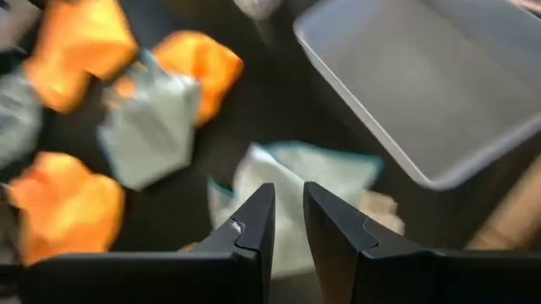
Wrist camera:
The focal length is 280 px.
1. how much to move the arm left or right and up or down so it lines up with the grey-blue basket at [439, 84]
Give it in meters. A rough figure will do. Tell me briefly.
0.20 m right and 0.01 m up, then it's aligned.
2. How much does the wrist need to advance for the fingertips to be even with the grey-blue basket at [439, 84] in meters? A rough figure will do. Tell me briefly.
Something like 0.25 m.
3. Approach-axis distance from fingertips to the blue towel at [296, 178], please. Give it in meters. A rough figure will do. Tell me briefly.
Estimated 0.20 m.
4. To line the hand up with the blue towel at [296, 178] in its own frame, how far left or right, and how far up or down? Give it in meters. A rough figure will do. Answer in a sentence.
The in-plane displacement from the gripper axis to the blue towel at [296, 178] amounts to 0.02 m right and 0.09 m down.
